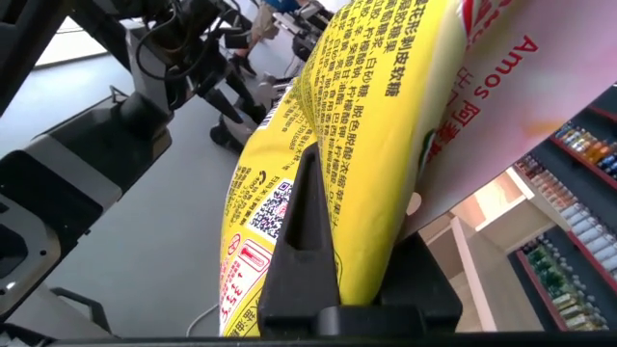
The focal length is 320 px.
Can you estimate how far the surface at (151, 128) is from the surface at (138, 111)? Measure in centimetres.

3.9

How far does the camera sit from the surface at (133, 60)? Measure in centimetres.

49.4

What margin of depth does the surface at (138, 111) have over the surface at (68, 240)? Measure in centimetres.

13.6

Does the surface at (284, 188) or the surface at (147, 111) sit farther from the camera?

surface at (147, 111)

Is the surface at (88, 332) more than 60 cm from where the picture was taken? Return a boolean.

True

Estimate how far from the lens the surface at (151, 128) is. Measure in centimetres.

60.3

